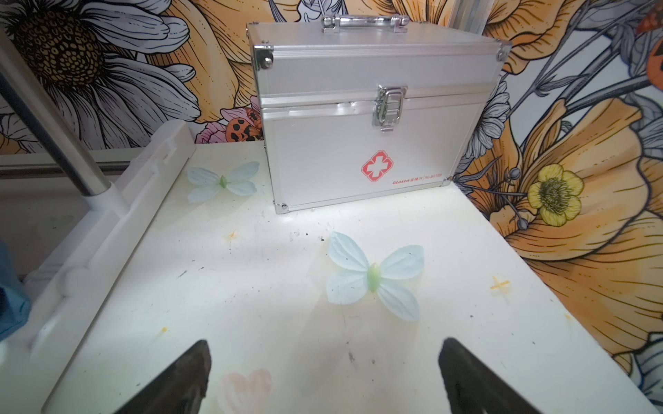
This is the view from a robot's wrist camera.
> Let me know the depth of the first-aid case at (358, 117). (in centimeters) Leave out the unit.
23.7
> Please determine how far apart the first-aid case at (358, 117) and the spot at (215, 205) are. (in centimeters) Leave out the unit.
20.2
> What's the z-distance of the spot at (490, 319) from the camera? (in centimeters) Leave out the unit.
20.7
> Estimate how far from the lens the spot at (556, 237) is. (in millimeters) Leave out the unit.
271
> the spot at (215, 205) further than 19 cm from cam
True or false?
true
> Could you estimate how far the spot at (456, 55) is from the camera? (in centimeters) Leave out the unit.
22.6
